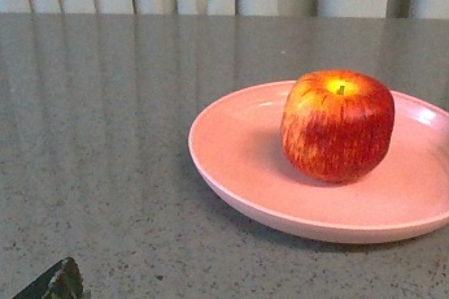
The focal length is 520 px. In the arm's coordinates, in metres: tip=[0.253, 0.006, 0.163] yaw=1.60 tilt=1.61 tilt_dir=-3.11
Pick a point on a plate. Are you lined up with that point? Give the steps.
Plate: at (432, 181)
Where the gripper would land, going straight down: below the image
Offset right in the image ≈ 0.119 m
Offset up in the image ≈ 0.210 m
Image right, in the arm's axes = (cos(yaw), sin(yaw)) = (cos(1.60), sin(1.60)) = (-0.029, 1.000)
Image up, in the arm's axes = (-sin(yaw), cos(yaw)) = (-1.000, -0.029)
Move = offset right * image right + offset up * image up = 0.119 * (-0.029, 1.000) + 0.210 * (-1.000, -0.029) = (-0.213, 0.113) m
Goal = tip + move = (0.253, 0.006) + (-0.213, 0.113) = (0.040, 0.119) m
Distance to move = sqrt((-0.213)^2 + 0.113^2) = 0.241 m
Lined up (within 0.02 m)? 0.241 >= 0.02, so no
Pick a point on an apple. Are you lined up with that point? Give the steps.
Apple: at (338, 125)
Where the gripper would land, going straight down: below the image
Offset right in the image ≈ 0.049 m
Offset up in the image ≈ 0.193 m
Image right, in the arm's axes = (cos(yaw), sin(yaw)) = (cos(1.60), sin(1.60)) = (-0.029, 1.000)
Image up, in the arm's axes = (-sin(yaw), cos(yaw)) = (-1.000, -0.029)
Move = offset right * image right + offset up * image up = 0.049 * (-0.029, 1.000) + 0.193 * (-1.000, -0.029) = (-0.194, 0.043) m
Goal = tip + move = (0.253, 0.006) + (-0.194, 0.043) = (0.059, 0.049) m
Distance to move = sqrt((-0.194)^2 + 0.043^2) = 0.199 m
Lined up (within 0.02 m)? 0.199 >= 0.02, so no
